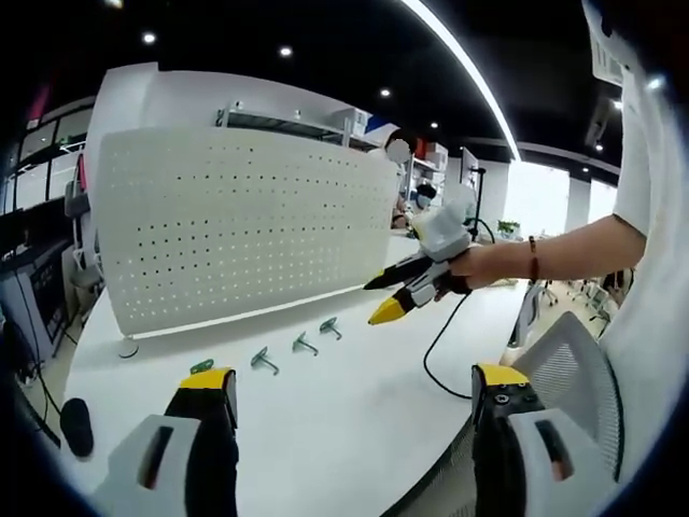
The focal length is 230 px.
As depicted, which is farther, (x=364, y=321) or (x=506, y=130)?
(x=506, y=130)

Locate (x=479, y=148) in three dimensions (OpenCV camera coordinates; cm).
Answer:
(322.5, -288.2, 446.7)

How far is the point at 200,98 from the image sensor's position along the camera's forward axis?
66.16 inches

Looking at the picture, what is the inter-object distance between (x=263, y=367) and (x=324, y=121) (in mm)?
3478

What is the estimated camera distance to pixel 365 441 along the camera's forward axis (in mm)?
209

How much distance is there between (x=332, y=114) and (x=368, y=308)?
10.660ft

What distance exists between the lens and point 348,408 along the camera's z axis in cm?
25.8

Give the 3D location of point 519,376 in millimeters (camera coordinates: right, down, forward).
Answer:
(80, 53, 76)

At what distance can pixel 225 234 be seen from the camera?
0.365 m

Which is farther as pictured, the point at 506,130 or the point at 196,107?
the point at 506,130

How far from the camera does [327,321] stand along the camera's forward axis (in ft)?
1.414

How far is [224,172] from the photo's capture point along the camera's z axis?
0.328 meters

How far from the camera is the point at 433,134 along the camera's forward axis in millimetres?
4365

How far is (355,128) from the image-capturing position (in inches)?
106.06

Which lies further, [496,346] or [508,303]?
[508,303]

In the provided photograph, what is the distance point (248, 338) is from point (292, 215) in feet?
0.840

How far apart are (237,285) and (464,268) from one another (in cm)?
40.2

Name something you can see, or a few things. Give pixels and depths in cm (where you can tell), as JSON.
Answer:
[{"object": "black cable", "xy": [425, 358]}, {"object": "white perforated mounting plate", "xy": [237, 226], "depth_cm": 37.6}, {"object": "grey mesh chair", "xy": [571, 366]}, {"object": "white table", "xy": [355, 420], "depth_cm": 23.9}, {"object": "black mouse", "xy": [75, 425]}]
